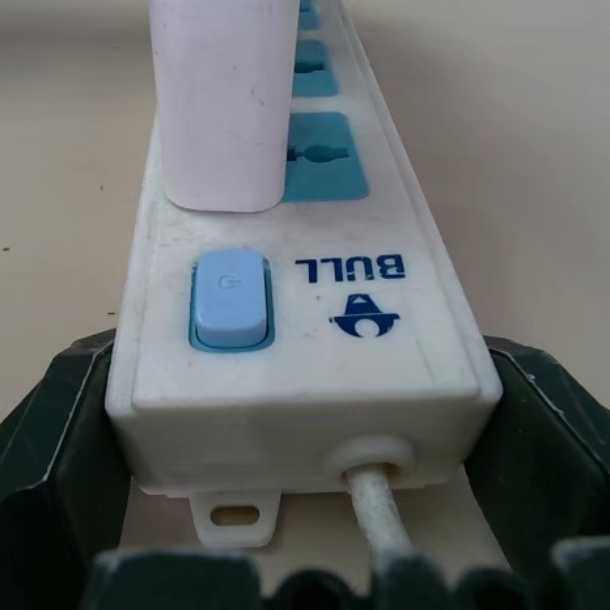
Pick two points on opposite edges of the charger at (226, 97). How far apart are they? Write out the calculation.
True span ≈ 2.2 cm
Edge pixels: (157, 97), (291, 97)
Apparent span = 291 − 157 = 134 px
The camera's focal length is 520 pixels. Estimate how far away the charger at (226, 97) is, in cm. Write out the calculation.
Distance = focal length × true span / apparent span = 520 × 2.2 / 134 = 8.5 cm
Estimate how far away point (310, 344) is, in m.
0.074
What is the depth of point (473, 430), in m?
0.075
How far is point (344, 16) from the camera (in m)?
0.159
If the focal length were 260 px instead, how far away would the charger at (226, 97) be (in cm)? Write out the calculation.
Distance = focal length × true span / apparent span = 260 × 2.2 / 134 = 4.3 cm
